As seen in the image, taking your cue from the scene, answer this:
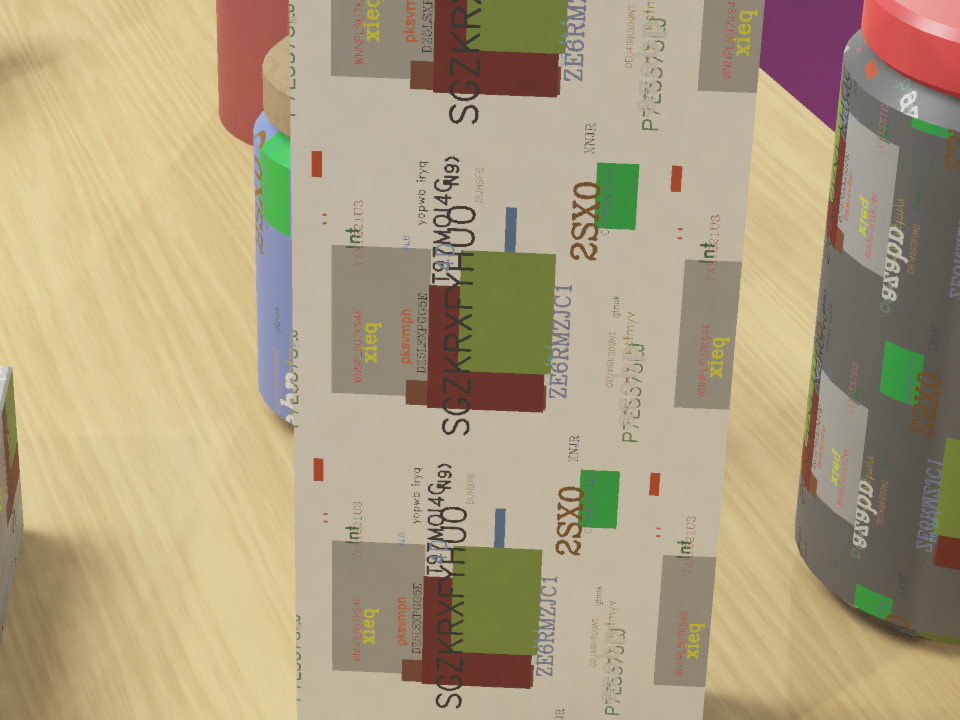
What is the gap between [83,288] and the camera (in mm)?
745

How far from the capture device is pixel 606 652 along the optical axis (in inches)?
21.14

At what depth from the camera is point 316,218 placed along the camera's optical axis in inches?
19.28

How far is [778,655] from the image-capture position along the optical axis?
0.595 metres

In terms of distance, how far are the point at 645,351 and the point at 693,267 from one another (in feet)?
0.068

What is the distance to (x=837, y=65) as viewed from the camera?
2.916 m

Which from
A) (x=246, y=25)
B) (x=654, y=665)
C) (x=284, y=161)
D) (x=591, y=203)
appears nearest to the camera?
(x=591, y=203)

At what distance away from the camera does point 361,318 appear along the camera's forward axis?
50.0 centimetres

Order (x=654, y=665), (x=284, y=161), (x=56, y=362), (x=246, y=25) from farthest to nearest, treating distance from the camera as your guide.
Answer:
(x=246, y=25)
(x=56, y=362)
(x=284, y=161)
(x=654, y=665)

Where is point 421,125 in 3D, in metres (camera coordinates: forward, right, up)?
(0.479, -0.011, 0.044)

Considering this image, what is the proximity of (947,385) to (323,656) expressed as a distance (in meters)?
0.150

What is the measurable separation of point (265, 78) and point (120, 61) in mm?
268

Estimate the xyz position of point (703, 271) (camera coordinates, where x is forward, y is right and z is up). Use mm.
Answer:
(492, 43, 17)

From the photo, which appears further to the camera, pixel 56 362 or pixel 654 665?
pixel 56 362

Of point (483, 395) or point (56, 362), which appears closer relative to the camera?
point (483, 395)

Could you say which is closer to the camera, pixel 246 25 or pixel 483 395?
pixel 483 395

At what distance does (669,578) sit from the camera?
1.729 ft

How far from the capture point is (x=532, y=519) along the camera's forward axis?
1.710 feet

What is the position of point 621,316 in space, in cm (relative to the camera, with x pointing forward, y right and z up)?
(49.7, 2.8, 0.9)

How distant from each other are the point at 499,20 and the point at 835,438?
16.8 centimetres

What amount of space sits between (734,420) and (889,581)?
0.346 feet

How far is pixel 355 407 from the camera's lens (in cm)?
51.0

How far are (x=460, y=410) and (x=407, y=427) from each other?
0.011 m
